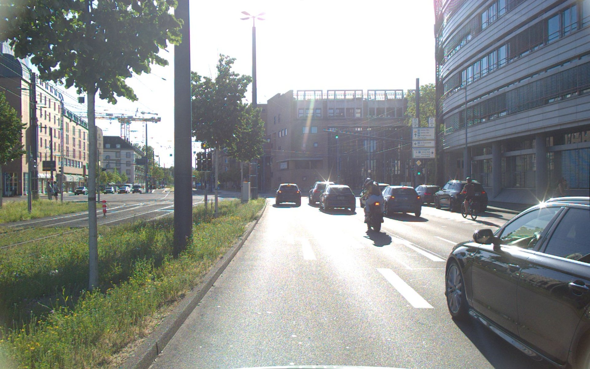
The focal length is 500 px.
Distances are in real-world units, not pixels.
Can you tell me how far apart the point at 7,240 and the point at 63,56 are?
37.5 ft

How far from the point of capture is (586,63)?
25422 millimetres

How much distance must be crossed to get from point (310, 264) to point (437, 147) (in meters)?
50.1

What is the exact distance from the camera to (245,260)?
9.80 meters

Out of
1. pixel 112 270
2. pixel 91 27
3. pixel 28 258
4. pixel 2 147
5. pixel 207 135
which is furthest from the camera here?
pixel 2 147

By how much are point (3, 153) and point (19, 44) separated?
1035 inches

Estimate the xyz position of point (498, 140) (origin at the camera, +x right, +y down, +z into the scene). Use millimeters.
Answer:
(14526, -2829, 36305)

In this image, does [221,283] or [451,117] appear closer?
[221,283]

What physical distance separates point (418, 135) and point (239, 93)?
116ft

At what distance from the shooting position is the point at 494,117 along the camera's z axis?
35572mm

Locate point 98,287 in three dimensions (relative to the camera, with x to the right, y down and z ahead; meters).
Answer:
(-2.63, 1.32, 6.48)

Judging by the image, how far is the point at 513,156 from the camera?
116 feet

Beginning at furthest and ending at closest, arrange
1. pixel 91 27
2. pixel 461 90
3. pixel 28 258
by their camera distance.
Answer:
pixel 461 90, pixel 28 258, pixel 91 27

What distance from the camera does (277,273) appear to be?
842cm

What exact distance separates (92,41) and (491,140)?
34.6m

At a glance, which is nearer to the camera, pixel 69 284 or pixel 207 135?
pixel 69 284

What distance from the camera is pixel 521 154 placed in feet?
111

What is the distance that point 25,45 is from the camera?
579 cm

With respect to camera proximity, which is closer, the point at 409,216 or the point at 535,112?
the point at 409,216

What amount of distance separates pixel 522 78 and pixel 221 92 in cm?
2269

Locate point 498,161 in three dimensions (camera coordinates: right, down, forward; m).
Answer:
(14.52, -1.36, 36.30)

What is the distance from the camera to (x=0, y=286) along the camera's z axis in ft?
24.2

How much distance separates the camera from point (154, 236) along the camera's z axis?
11.9 meters
